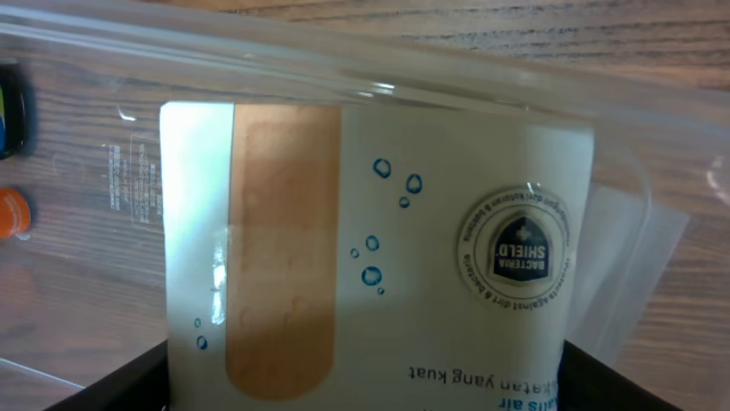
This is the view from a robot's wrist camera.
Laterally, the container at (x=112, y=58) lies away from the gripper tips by 12.3 centimetres to the left.
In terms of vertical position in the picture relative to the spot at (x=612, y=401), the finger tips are further up.
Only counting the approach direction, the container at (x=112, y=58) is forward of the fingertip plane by 12.0 centimetres.
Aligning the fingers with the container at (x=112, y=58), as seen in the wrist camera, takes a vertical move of 6.1 centimetres up.
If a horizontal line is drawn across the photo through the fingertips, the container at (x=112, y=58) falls above it.
